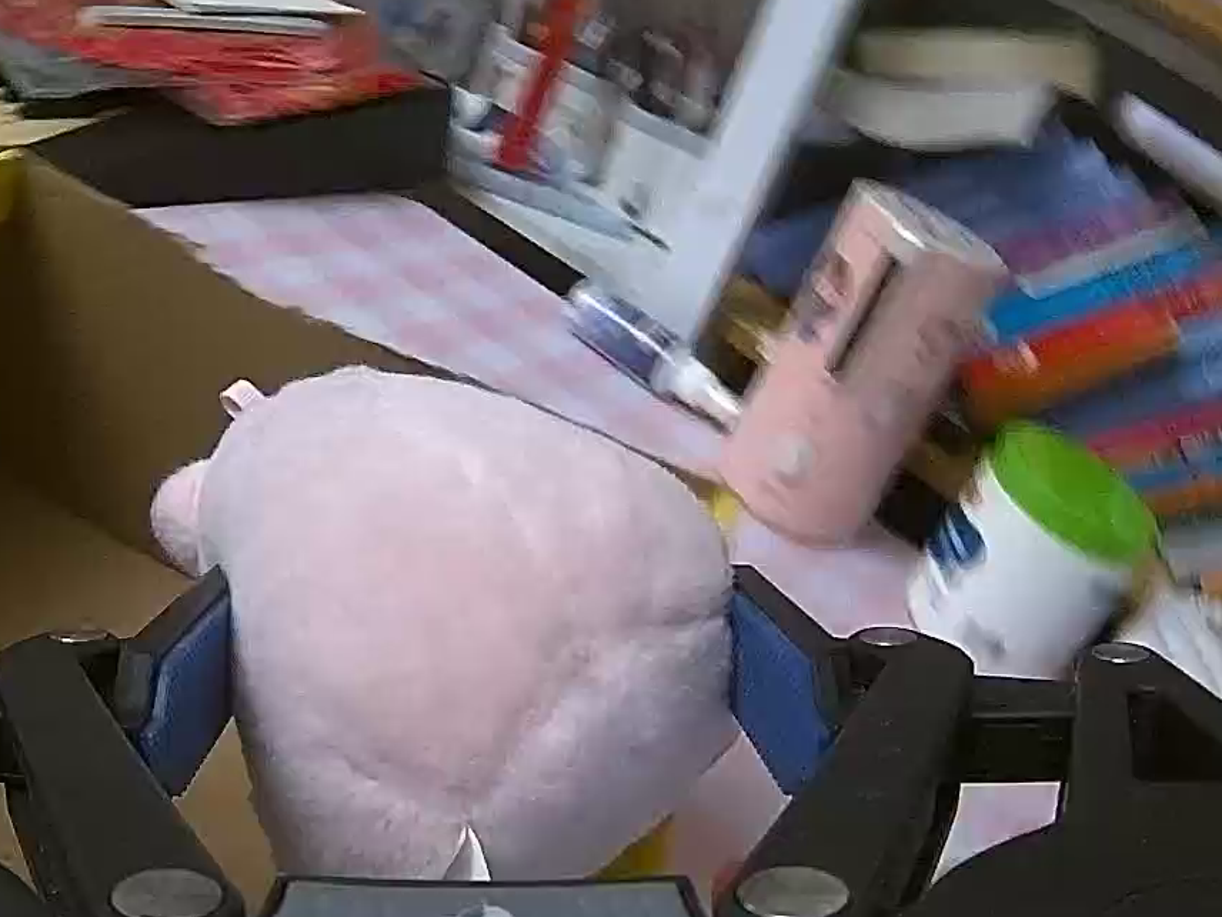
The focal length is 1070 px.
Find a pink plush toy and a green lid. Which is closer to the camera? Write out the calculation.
Pink plush toy: pixel (480, 604), depth ≈ 11.4 cm
Green lid: pixel (1051, 476), depth ≈ 43.3 cm
Compare the depths: 11.4 < 43.3
Closer: pink plush toy
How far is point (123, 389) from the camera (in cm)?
31.9
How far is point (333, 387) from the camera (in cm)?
14.4
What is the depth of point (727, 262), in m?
0.594
